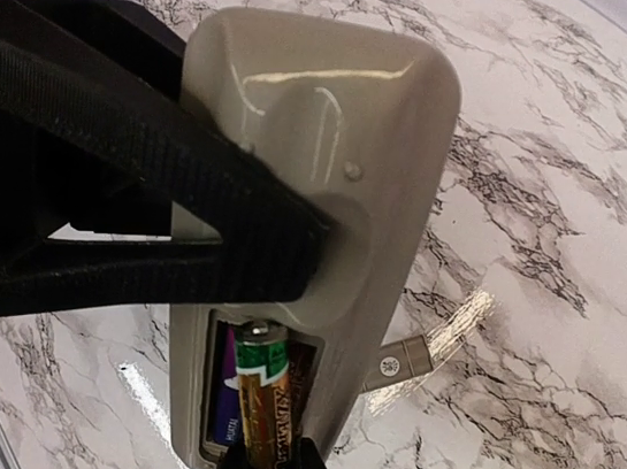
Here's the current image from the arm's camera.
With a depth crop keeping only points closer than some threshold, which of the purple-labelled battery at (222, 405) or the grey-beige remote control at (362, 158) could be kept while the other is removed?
the grey-beige remote control
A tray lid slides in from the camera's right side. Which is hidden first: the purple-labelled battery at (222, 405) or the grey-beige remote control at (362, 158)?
the grey-beige remote control
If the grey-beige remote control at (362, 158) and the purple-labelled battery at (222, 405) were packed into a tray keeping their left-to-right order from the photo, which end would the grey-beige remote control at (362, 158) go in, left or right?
right
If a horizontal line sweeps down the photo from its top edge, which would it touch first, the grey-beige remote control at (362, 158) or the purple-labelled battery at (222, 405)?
the grey-beige remote control
